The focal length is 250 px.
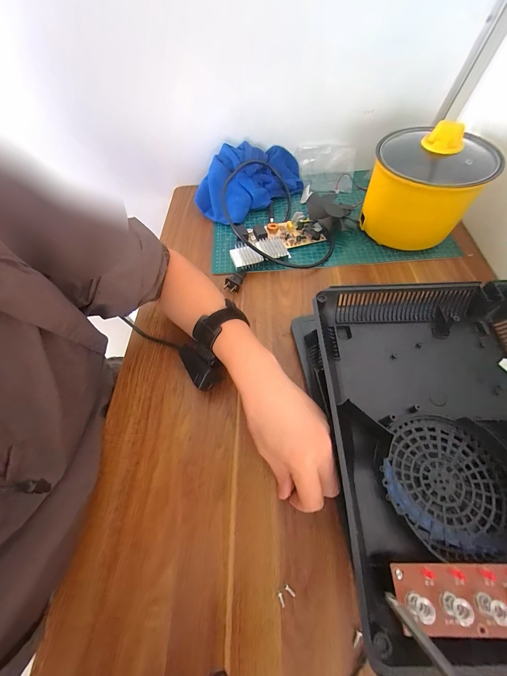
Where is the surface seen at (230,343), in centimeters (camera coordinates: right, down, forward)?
(-2.7, 0.7, 28.7)

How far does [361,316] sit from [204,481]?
290 mm

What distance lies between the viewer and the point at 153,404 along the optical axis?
0.340 metres

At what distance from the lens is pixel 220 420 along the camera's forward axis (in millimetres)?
320

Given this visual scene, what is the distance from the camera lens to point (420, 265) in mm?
452

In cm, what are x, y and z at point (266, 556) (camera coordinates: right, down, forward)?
(1.3, 22.1, 25.3)

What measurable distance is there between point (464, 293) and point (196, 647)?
0.489 metres

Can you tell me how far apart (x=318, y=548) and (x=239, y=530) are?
8.3 cm

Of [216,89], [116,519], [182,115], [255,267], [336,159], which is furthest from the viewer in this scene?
[182,115]

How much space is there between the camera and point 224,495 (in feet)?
0.917

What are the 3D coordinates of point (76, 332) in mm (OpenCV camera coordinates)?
(-180, -5, 255)

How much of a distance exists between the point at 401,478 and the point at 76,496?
323 millimetres

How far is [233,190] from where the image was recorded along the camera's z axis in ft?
1.664

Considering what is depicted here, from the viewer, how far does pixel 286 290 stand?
43.1 cm

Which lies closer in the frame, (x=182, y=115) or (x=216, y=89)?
(x=216, y=89)

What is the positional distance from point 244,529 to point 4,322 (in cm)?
28.9

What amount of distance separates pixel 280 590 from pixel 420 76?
2.419 ft

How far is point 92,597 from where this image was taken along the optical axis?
0.806 ft

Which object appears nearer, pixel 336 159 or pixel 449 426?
pixel 449 426

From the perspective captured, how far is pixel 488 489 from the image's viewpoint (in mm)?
251

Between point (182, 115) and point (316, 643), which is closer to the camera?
point (316, 643)

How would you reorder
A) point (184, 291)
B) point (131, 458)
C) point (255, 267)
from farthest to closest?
1. point (255, 267)
2. point (184, 291)
3. point (131, 458)

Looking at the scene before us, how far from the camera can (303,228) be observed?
0.483 m
